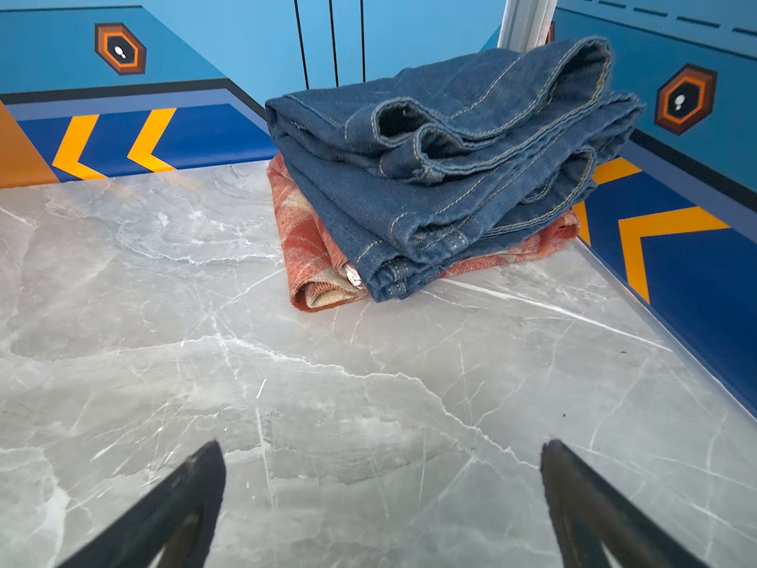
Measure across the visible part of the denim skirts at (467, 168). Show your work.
Real size: about 30.5 cm
Endpoints: (275, 212), (631, 131)
Size in the image = sqrt((631 - 275)^2 + (212 - 131)^2) = 365 px
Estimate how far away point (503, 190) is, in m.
0.20
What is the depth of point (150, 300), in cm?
24.8
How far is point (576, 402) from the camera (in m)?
0.20
